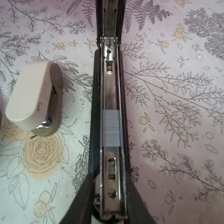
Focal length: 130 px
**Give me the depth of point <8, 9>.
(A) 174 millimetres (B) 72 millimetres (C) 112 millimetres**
(A)

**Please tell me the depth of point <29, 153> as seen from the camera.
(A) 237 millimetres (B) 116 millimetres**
(B)

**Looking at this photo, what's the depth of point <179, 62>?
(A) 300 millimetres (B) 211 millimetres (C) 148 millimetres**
(C)

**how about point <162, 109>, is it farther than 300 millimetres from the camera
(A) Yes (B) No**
(B)

